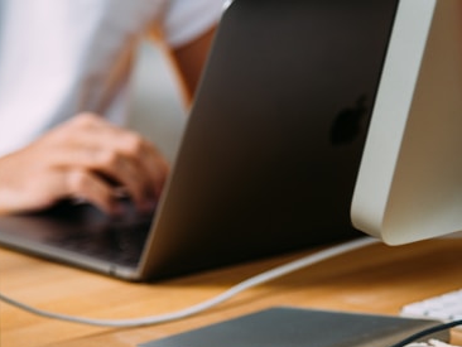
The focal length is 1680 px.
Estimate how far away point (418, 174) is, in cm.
101.8
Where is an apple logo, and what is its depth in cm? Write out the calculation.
Location: (347, 123)
Edges: (333, 144), (364, 95)
Span in pixels = sqrt((364 - 333)^2 + (144 - 95)^2) = 58 px
True span: about 4.5 cm
Depth = focal length * true span / span in pixels = 1680 * 4.5 / 58 = 130.3 cm
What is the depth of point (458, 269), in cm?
130.2
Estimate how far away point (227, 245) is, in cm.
130.5
